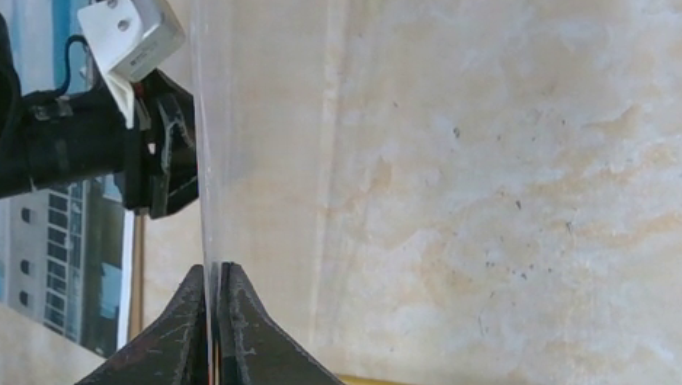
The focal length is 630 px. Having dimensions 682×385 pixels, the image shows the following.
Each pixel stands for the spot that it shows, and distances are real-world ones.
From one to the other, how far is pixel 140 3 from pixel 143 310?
33.6 cm

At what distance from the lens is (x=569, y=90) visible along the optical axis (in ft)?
1.217

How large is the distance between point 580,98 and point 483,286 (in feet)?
0.407

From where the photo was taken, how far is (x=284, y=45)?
0.457m

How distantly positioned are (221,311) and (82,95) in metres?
0.303

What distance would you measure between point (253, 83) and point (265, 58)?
0.068 ft

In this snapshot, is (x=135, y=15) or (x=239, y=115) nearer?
(x=135, y=15)

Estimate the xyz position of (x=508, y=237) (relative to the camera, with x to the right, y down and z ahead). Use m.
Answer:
(0.097, 0.027, 0.396)

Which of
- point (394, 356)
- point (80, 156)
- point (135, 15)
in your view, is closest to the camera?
point (135, 15)

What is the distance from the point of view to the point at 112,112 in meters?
0.365

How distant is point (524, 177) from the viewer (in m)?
0.388

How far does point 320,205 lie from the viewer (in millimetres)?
459

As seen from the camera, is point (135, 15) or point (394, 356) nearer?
point (135, 15)

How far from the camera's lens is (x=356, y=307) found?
453 millimetres

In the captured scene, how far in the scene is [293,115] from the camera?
460 mm

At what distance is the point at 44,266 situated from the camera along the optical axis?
25.12 inches

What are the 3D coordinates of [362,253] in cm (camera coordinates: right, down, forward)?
(1.3, 4.2, 44.6)
